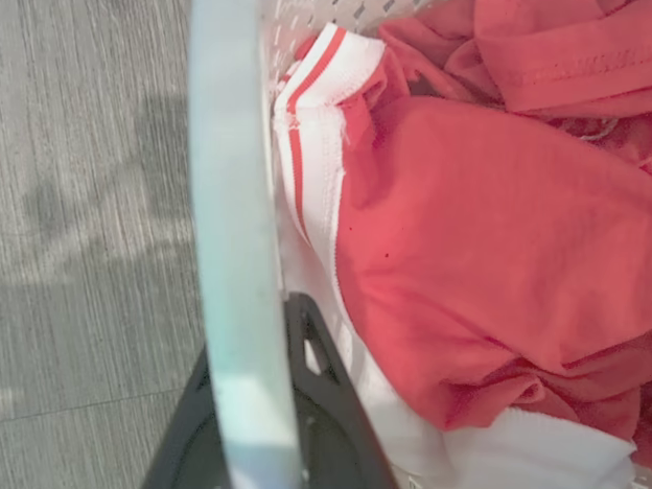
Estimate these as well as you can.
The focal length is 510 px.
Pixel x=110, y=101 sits 0.217m from the camera.
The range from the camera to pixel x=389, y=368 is 0.184m.
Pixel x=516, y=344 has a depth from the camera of 0.185m.
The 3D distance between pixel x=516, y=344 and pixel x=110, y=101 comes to 0.191m.
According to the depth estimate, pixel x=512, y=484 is 0.188m from the camera.
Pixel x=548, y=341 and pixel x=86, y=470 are 0.199m apart.
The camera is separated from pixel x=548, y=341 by 0.185m.
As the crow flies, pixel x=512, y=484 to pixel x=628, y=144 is 0.128m.
